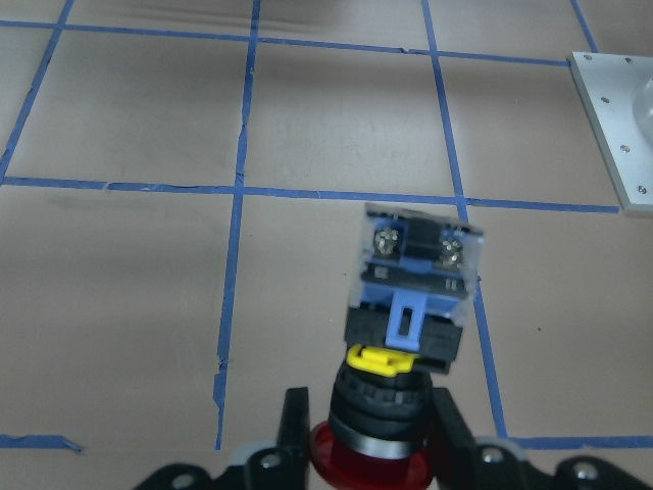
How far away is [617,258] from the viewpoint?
498mm

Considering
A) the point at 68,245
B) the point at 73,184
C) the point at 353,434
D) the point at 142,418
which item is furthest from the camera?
the point at 73,184

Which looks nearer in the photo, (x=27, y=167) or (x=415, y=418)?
(x=415, y=418)

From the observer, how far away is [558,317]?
1.501 ft

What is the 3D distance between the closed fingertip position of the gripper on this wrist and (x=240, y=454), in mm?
249

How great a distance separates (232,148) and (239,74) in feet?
0.380

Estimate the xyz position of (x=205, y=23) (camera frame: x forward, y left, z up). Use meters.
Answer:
(0.610, 0.160, 0.288)

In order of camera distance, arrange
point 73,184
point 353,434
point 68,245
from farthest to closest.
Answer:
1. point 73,184
2. point 68,245
3. point 353,434

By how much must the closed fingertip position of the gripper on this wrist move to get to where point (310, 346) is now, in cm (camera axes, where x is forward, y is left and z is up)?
(26.0, 2.9, -3.1)

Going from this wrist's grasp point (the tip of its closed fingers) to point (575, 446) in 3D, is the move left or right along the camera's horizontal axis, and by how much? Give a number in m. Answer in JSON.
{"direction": "right", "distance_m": 0.197}

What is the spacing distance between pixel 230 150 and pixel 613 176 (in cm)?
44.1

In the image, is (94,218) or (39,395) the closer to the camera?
(39,395)

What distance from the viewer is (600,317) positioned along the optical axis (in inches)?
18.20

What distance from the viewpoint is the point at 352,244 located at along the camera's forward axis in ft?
1.556

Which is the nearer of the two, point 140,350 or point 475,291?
point 140,350

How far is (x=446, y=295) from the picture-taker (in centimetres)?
11.6

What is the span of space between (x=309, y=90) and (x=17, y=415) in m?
0.439

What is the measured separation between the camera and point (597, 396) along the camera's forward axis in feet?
1.390

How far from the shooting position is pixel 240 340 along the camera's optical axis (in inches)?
16.38

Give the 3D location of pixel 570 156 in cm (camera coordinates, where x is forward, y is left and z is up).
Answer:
(56.2, -28.7, 10.7)

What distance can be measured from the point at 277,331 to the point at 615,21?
0.691 meters

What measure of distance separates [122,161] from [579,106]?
55.5 cm

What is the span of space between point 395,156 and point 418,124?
6.1 cm

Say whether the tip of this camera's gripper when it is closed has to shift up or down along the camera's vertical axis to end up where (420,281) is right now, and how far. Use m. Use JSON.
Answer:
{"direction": "up", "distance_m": 0.049}

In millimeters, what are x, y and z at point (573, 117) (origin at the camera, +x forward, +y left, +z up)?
(595, -308, 162)

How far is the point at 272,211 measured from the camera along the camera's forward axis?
48.3cm

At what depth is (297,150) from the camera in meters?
0.525
